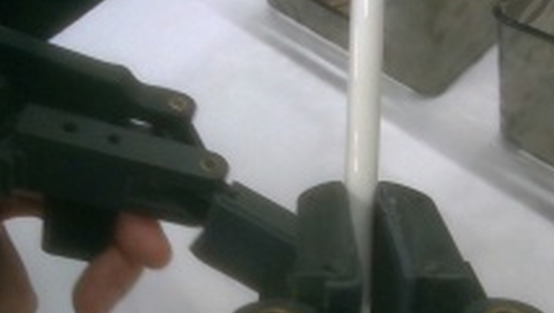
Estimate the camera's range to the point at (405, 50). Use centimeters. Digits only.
27.8
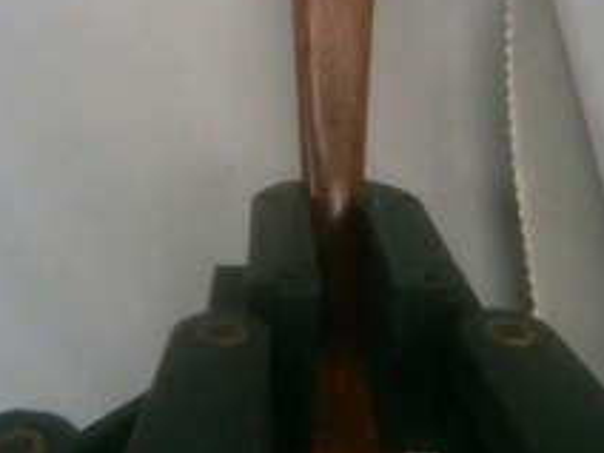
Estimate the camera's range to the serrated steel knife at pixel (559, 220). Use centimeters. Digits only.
12.6
